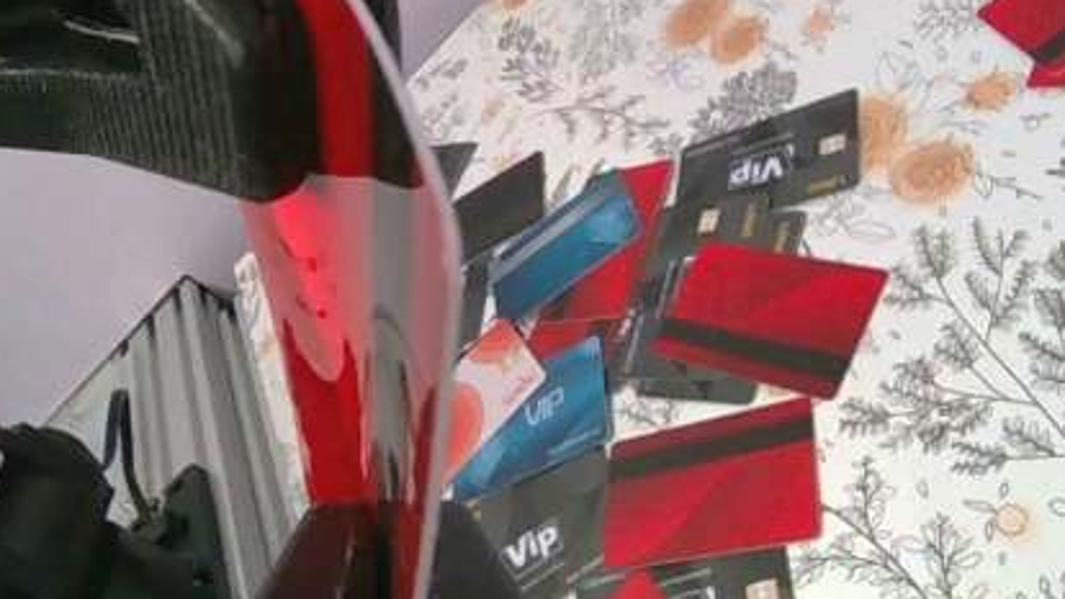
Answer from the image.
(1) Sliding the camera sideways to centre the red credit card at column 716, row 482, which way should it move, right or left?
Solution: Right
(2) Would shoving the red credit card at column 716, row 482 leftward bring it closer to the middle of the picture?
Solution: Yes
